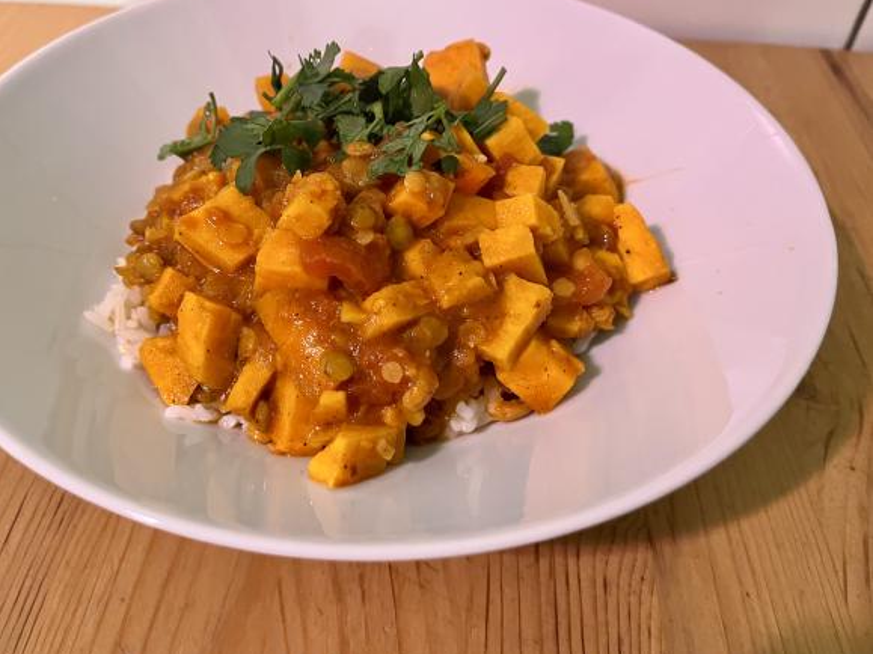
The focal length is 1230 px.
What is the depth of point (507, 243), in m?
0.340
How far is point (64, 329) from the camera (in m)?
0.350
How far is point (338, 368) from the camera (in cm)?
32.3
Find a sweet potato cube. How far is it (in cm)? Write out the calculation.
Pixel: (208, 339)
Opposite edges: (193, 293), (217, 388)
Size in the image = sqrt((217 - 193)**2 + (388 - 293)**2) = 98 px
Actual size ~ 2.7 cm
Distance = focal length * actual size / size in the image = 1230 * 2.7 / 98 = 33.9 cm
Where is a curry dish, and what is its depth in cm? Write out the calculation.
Pixel: (379, 258)
Opposite edges: (130, 285), (641, 222)
Size in the image = sqrt((641 - 130)**2 + (285 - 222)**2) = 515 px
Actual size ~ 14.5 cm
Distance = focal length * actual size / size in the image = 1230 * 14.5 / 515 = 34.6 cm
